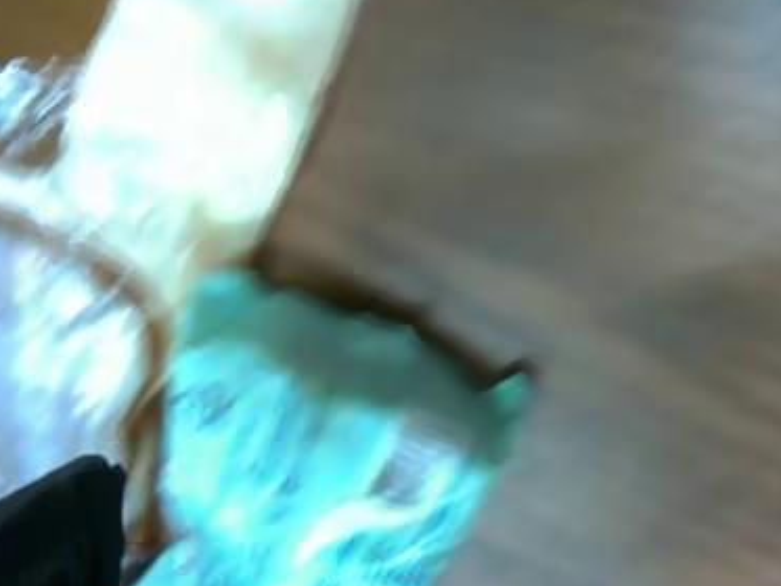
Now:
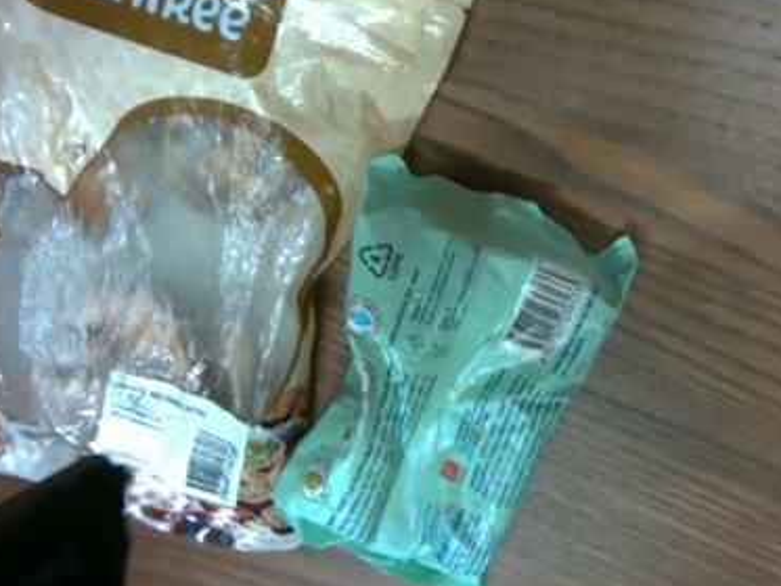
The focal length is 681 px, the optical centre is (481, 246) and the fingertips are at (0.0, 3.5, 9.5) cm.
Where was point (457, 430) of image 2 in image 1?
out of view
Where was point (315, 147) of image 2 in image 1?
[124, 261]
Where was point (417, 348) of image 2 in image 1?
[251, 512]
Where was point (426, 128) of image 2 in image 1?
[280, 229]
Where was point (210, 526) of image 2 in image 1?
out of view
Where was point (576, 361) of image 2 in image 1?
[452, 525]
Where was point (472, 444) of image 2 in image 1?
out of view
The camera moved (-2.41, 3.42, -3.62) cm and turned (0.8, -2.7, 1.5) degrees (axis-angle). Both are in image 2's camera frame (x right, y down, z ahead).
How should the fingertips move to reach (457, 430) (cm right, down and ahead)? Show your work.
Same point in image 1: out of view, so can't triangulate
Estimated depth ≈ 19.8 cm
Right of the camera = (x − centre x) × depth ÷ focal length = (457 − 481) × 19.8 ÷ 681 = -0.7 cm
Down from the camera = (y − centre y) × depth ÷ focal length = (430 − 246) × 19.8 ÷ 681 = 5.3 cm
Offset = (right, down, depth) − fingertips = (-0.7, 5.3, 19.8) − (0.0, 3.5, 9.5) = (-0.7, 1.8, 10.3) cm
If I closed now, would that point be between the fingertips? no
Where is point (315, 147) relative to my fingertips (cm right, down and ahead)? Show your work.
Same point in image 1: (124, 261)
Lens distortion: small
Corrected for the turn = (124, 261) rotated by (-0.8, 2.7, -1.5) degrees = (164, 279)
Parallax in x = 164 − 315 = -151 px
Pixels from centre = 164 − 481 = -317 px
Depth = (focal length × move right − pixels from centre × move ahead) ÷ parallax = (681 × (-2.41) − (-317) × (-3.62)) ÷ (-151) = (-1641.21 − 1147.54) ÷ (-151) = -2788.75 ÷ (-151) = 18.5 cm
Right of the camera = (x − centre x) × depth ÷ focal length = (315 − 481) × 18.5 ÷ 681 = -4.5 cm
Down from the camera = (y − centre y) × depth ÷ focal length = (147 − 246) × 18.5 ÷ 681 = -2.7 cm
Offset = (right, down, depth) − fingertips = (-4.5, -2.7, 18.5) − (0.0, 3.5, 9.5) = (-4.5, -6.2, 9.0) cm
If I closed now, would that point be between the fingertips? no
